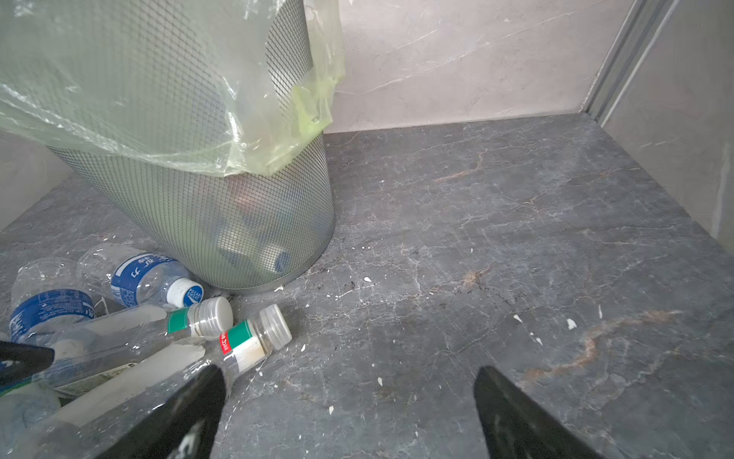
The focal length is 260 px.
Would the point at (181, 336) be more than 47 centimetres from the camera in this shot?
No
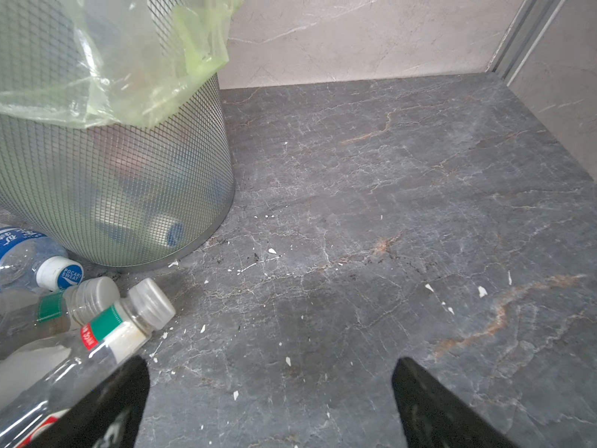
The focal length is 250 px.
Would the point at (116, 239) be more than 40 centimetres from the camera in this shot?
No
